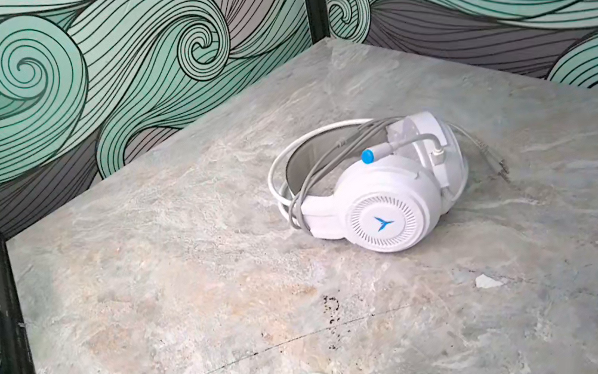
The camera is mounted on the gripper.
(1) What distance separates point x=225, y=282 from the camera?
Solution: It's 442 mm away.
(2) Give the depth of point x=21, y=44 relative to the camera.
Solution: Point x=21, y=44 sits about 590 mm away.
(3) Tell me the distance between the camera and point x=350, y=15.
Solution: 850 mm or so.
(4) distance from camera to point x=258, y=260?
Solution: Close to 458 mm.
